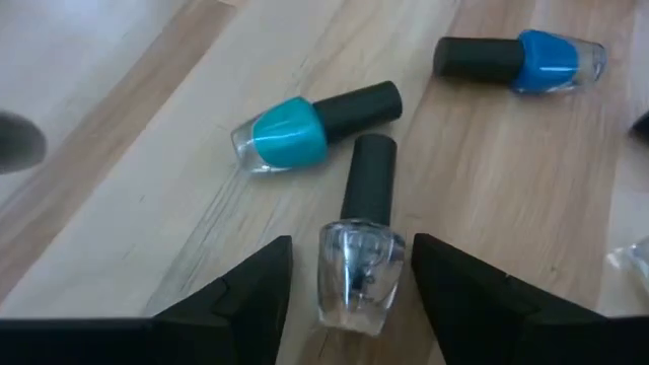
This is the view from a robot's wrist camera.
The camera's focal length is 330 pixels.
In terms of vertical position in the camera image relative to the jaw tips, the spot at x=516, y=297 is further down.
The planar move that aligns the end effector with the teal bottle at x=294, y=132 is 21 mm to the left and 34 mm up.
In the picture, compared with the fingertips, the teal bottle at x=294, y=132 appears higher.
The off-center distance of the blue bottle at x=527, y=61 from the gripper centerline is 68 mm to the right.
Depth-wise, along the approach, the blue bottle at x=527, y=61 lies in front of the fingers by 39 mm.
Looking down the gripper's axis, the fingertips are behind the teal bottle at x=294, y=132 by 15 mm.
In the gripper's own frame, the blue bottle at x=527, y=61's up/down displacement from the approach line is 58 mm up.
